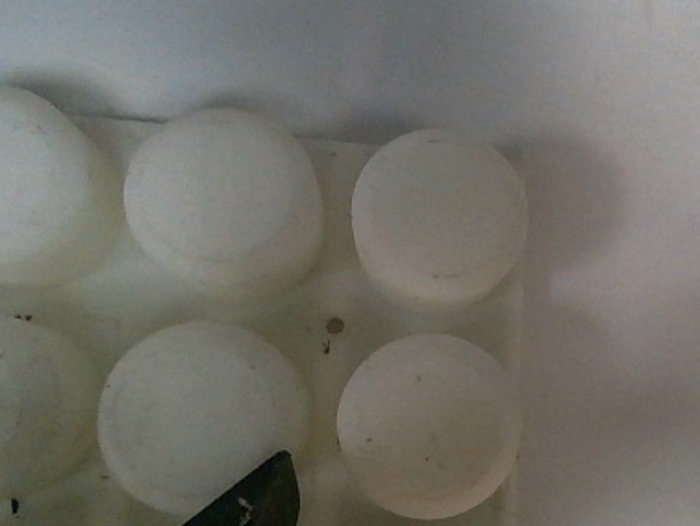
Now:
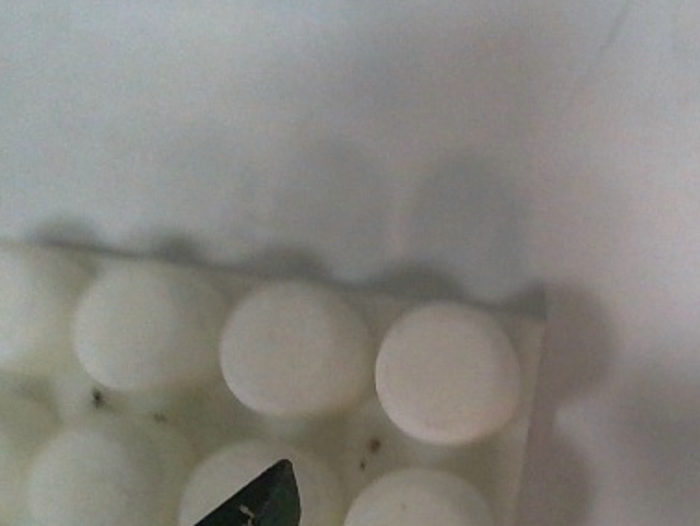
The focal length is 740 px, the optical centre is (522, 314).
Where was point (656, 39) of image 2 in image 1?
out of view
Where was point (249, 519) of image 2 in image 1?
on the gripper
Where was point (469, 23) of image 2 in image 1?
out of view
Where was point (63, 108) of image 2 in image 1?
out of view
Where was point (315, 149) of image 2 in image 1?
out of view
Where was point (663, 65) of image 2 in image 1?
out of view
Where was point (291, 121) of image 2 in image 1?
out of view
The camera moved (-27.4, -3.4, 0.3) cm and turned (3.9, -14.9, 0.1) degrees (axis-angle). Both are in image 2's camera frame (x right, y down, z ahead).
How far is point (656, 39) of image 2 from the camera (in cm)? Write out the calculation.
Same point in image 1: out of view, so can't triangulate
Estimated depth ≈ 18.0 cm
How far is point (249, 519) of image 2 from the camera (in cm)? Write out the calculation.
Same point in image 1: it moves with the camera, so can't triangulate
Estimated depth ≈ 8.5 cm
